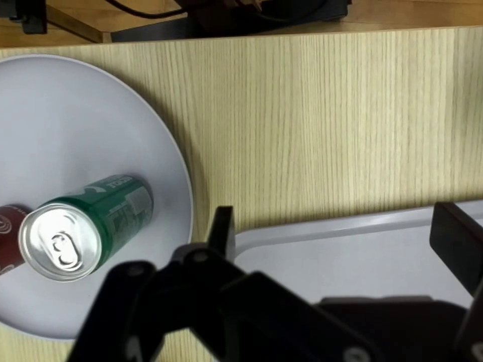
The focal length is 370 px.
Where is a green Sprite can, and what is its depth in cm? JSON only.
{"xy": [81, 227], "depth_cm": 23.6}
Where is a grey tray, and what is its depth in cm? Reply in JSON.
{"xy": [363, 255], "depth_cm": 32.9}
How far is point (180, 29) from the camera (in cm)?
91.3
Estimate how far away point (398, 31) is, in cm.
30.1
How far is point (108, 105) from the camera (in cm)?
32.5
